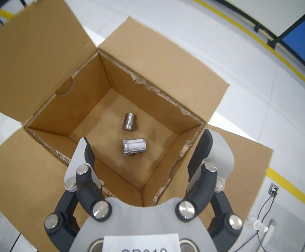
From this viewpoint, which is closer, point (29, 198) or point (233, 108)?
point (29, 198)

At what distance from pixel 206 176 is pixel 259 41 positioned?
2416 mm

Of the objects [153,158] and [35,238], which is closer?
[35,238]

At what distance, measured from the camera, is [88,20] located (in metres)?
1.162

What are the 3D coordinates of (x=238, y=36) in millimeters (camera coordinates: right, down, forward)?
(1218, -1226, 1409)

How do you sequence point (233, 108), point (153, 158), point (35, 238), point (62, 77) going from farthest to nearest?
point (233, 108) → point (153, 158) → point (62, 77) → point (35, 238)

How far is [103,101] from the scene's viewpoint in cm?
39.4

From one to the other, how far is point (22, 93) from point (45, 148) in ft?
0.357

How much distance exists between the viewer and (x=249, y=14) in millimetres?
1321

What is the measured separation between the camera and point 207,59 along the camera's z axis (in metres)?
1.267

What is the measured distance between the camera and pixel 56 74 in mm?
224

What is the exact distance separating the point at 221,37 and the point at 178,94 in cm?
179.8

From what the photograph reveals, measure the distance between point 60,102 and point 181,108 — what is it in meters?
0.276

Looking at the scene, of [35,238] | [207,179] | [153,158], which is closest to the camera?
[207,179]

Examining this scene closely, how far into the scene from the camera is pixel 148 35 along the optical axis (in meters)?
0.277

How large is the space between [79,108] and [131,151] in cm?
19.5

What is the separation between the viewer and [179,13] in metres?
1.373

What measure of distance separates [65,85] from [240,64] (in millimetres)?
1824

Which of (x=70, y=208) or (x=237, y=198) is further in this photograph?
(x=237, y=198)

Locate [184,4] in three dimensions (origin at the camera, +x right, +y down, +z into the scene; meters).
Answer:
(0.492, -1.665, 1.420)

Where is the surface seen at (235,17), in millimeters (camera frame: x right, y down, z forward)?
(1279, -1602, 1472)

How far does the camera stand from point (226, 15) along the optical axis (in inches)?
57.56

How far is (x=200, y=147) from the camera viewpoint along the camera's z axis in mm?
92
